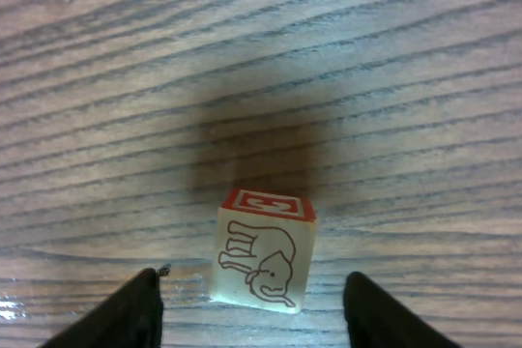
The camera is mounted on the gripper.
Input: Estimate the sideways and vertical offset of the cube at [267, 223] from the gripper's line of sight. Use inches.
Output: Right by 0.1 inches and up by 0.7 inches
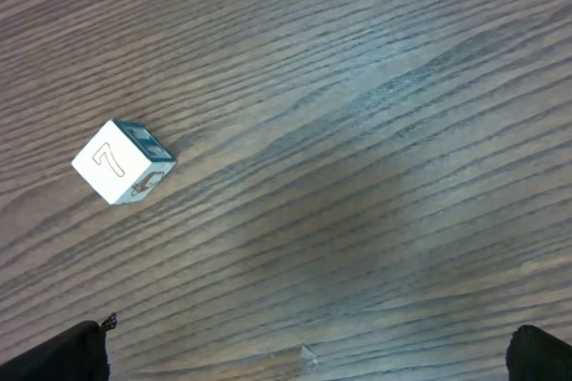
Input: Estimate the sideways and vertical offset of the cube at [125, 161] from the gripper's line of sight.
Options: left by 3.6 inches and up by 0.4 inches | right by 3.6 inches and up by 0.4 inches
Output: left by 3.6 inches and up by 0.4 inches
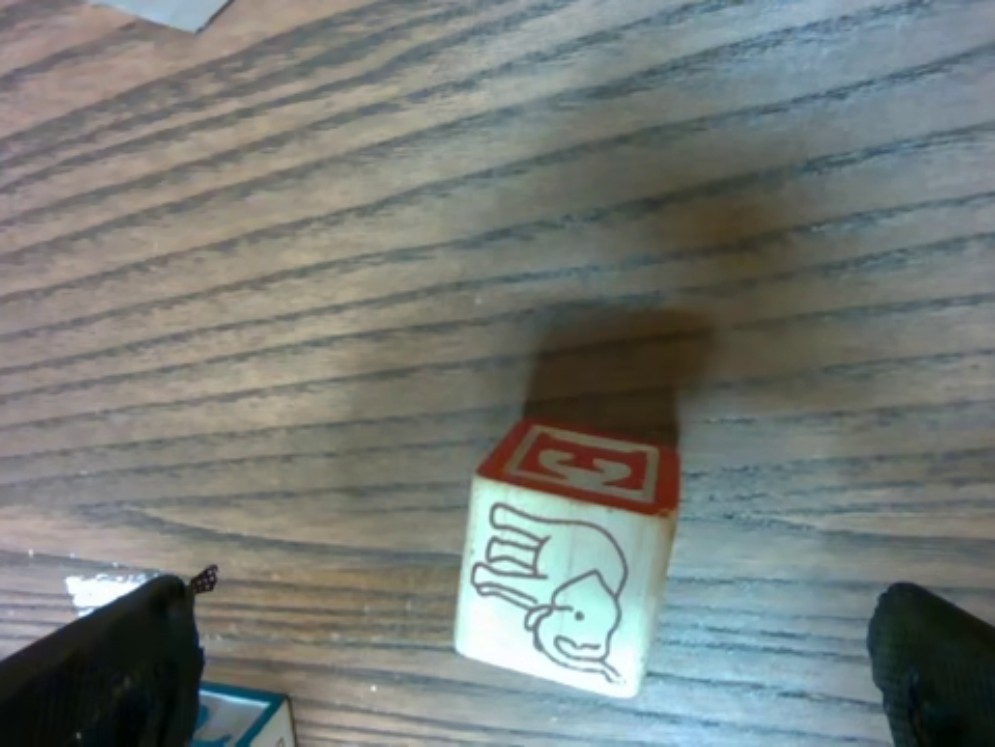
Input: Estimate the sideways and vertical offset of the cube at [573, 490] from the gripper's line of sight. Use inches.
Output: Right by 0.1 inches and up by 0.6 inches
